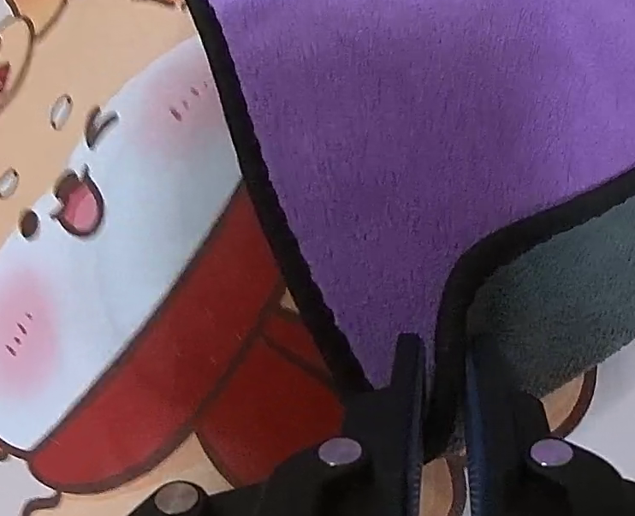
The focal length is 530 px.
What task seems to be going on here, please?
A gripper seems to be handling a cloth, perhaps to fold or move it.

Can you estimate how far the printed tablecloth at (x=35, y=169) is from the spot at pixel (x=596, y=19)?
209 millimetres

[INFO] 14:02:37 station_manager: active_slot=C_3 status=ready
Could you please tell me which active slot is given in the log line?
The active slot is C_3.

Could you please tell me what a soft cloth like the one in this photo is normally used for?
Wiping and drying surfaces

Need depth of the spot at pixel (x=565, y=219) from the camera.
137 millimetres

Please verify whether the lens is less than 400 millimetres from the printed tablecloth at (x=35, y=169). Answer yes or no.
yes

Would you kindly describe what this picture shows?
A black two-fingered gripper is at the corner of a purple cloth with black edging and a grey-green underside, above a surface printed with a smiling cartoon character in red.

